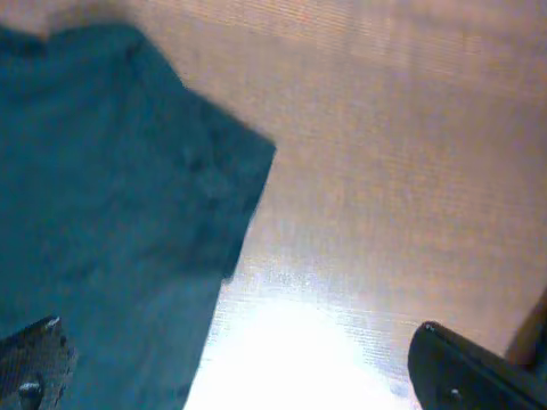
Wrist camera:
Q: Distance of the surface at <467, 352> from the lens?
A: around 7.8 cm
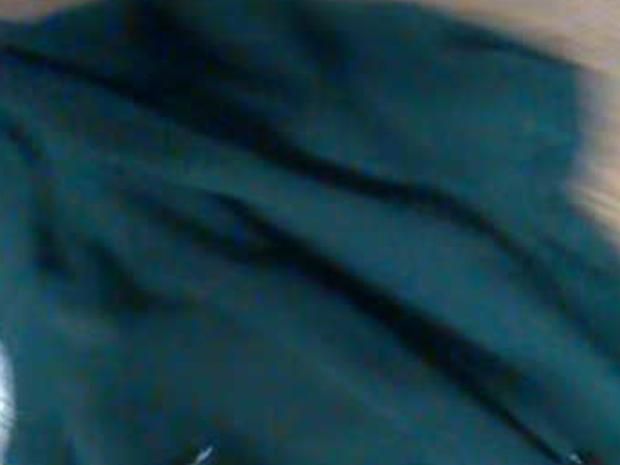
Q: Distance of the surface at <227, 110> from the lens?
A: around 21.7 cm
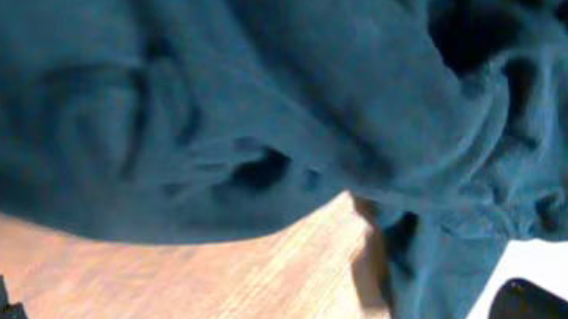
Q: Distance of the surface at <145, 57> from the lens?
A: around 19.7 cm
